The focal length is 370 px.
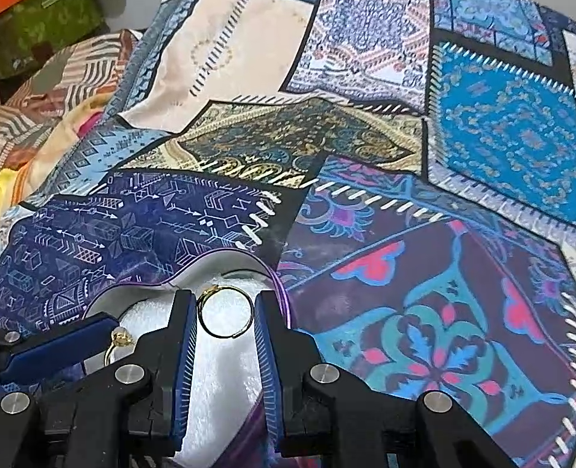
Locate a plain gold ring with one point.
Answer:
(226, 312)

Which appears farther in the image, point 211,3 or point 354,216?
point 211,3

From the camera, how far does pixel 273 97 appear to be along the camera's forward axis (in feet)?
1.298

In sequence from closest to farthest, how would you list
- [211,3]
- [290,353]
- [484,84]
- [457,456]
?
1. [457,456]
2. [290,353]
3. [484,84]
4. [211,3]

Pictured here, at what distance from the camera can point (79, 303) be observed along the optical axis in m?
0.186

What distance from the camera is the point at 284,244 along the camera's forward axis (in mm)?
194

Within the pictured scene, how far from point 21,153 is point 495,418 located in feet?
2.589

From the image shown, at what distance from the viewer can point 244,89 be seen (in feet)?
1.347

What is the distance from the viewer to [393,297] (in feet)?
0.576

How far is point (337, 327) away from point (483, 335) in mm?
77

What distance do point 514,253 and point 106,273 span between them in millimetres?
244

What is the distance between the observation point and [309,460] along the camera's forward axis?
147 mm

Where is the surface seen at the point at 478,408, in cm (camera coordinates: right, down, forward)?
(9.2, 8.0, 14.3)

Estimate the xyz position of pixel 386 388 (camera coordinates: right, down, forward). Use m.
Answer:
(0.046, 0.068, 0.153)

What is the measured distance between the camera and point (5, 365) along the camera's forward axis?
0.106 meters

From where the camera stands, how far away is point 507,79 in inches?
15.46

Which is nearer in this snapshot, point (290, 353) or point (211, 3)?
point (290, 353)

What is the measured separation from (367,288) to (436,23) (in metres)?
0.432
